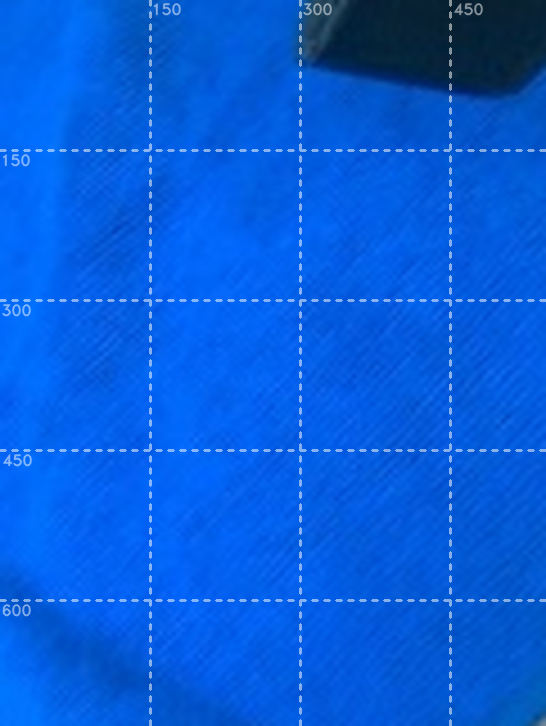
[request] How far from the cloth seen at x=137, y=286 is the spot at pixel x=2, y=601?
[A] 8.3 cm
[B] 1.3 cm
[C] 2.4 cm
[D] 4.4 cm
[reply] [A]
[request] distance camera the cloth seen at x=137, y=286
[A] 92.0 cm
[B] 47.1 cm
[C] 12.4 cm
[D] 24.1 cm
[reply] [D]
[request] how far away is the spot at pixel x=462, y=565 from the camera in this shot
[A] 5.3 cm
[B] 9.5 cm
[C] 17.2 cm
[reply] [C]
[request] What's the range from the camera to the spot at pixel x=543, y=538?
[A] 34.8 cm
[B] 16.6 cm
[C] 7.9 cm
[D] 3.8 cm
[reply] [B]
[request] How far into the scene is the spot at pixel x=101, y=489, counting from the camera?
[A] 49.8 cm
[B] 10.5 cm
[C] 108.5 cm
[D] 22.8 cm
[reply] [D]
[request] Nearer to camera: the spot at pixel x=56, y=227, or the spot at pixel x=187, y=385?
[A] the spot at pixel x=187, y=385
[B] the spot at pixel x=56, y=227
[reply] [A]
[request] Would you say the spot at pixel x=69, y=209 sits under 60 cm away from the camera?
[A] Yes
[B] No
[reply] [A]
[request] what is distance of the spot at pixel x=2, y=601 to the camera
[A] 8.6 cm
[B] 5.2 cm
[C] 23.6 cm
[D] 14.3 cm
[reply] [C]
